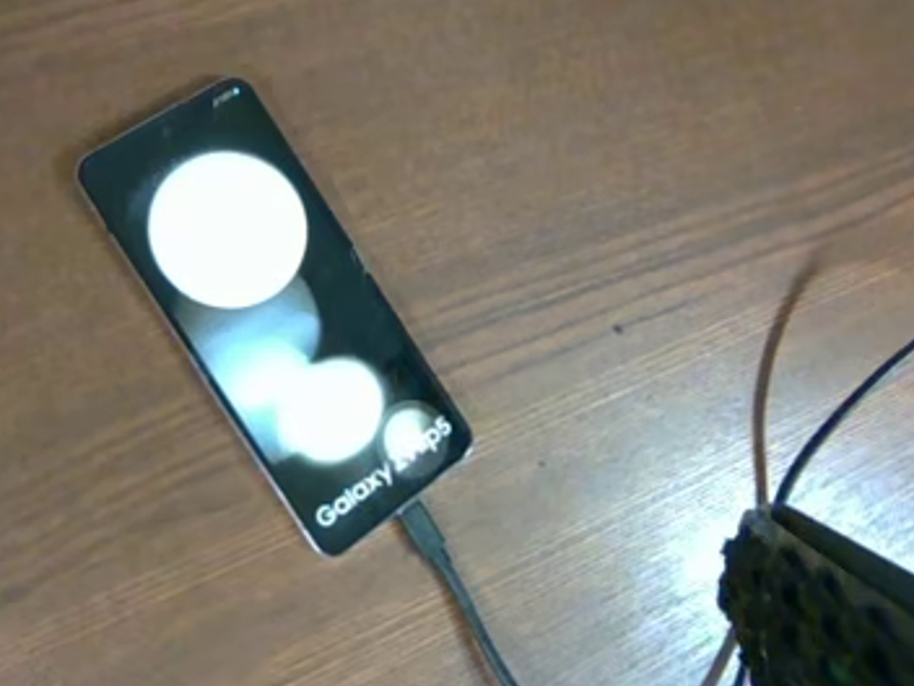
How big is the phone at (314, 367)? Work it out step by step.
Actual size ≈ 16.7 cm
Edges: (153, 115), (402, 505)
Size in pixels = √((402 − 153)² + (505 − 115)²) = 463 px
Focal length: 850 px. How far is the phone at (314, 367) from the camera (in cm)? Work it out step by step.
Depth = focal length × actual size ÷ size in pixels = 850 × 16.7 ÷ 463 = 30.7 cm
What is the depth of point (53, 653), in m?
0.273
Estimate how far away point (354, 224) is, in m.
0.324
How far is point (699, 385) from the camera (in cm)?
35.2
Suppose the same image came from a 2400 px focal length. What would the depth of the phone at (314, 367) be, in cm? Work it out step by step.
Depth = focal length × actual size ÷ size in pixels = 2400 × 16.7 ÷ 463 = 86.6 cm
